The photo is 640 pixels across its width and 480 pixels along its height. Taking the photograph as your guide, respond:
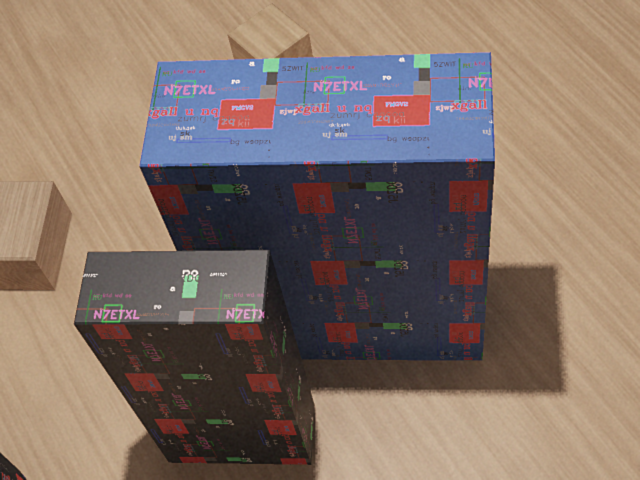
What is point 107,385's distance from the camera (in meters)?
0.629

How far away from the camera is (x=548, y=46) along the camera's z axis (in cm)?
72.9

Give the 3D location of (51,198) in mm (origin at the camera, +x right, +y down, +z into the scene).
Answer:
(-171, -26, 660)

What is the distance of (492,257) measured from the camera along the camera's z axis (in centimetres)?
64.6

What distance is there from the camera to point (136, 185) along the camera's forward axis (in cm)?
70.4

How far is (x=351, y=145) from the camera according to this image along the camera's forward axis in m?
0.449

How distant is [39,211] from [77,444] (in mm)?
148

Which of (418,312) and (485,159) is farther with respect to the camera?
(418,312)

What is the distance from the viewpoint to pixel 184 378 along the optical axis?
49.1 cm

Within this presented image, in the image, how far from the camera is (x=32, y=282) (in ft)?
2.163

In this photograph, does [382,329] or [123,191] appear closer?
[382,329]

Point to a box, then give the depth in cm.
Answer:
(201, 352), 46.5 cm

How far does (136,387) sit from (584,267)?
11.38 inches

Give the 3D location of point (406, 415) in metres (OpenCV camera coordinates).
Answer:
(0.050, 0.101, 0.598)

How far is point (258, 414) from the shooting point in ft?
1.725

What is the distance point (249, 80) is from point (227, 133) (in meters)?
0.031

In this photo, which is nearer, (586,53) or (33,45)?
(586,53)

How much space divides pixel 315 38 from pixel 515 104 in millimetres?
155
